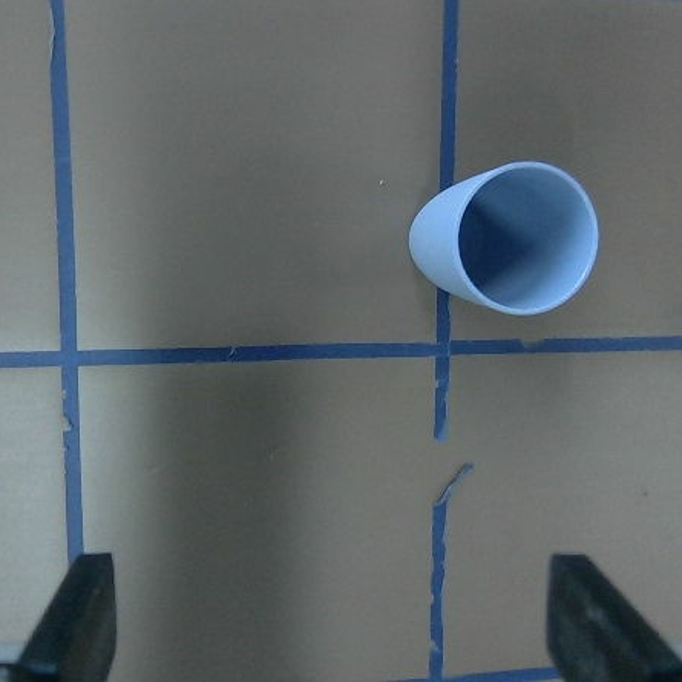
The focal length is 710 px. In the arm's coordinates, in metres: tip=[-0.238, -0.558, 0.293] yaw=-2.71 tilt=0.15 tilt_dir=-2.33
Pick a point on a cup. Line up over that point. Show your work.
Cup: pixel (506, 238)
Spot straight below the gripper: (229, 381)
Gap right in the image: about 0.173 m
Gap up in the image: about 0.087 m
Image right, in the arm's axes = (cos(yaw), sin(yaw)) = (cos(-2.71), sin(-2.71)) = (-0.908, -0.418)
Image up, in the arm's axes = (-sin(yaw), cos(yaw)) = (0.418, -0.908)
Move = gap right * image right + gap up * image up = 0.173 * (-0.908, -0.418) + 0.087 * (0.418, -0.908) = (-0.121, -0.151) m
Target = tip + move = (-0.238, -0.558) + (-0.121, -0.151) = (-0.359, -0.709) m
Distance to move = sqrt((-0.121)^2 + (-0.151)^2) = 0.193 m
Lined up before the move (within 0.02 m)? 0.193 >= 0.02, so no
